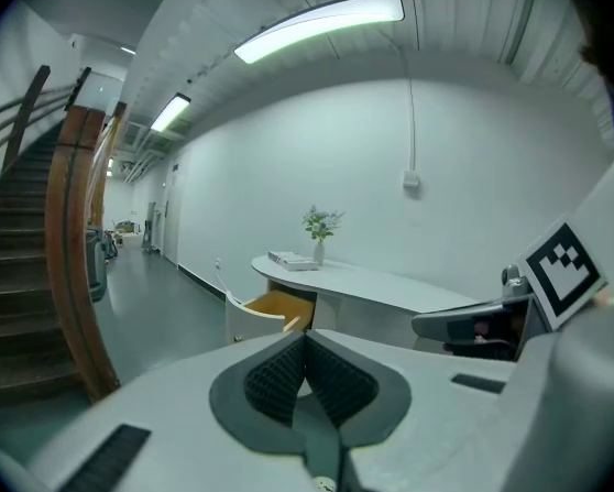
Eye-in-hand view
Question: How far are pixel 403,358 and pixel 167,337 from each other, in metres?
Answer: 1.542 m.

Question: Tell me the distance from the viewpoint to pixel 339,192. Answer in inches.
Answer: 42.9 in.

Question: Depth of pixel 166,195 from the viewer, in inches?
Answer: 104.9 in.

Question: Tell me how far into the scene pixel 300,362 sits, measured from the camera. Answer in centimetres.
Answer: 9.3 cm.

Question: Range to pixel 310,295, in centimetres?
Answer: 73.1 cm.

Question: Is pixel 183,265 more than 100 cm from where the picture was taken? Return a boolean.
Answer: True

